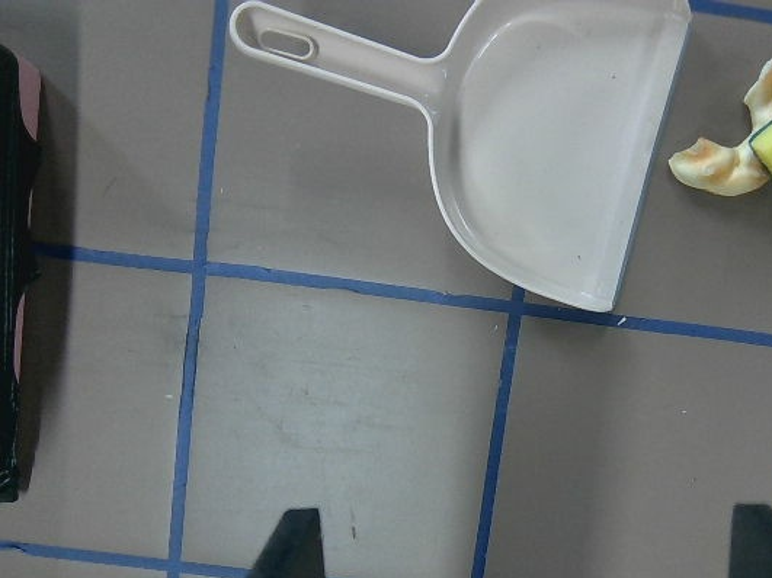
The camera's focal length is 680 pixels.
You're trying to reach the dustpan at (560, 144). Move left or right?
right
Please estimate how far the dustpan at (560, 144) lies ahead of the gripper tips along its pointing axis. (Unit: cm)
approx. 37.7 cm
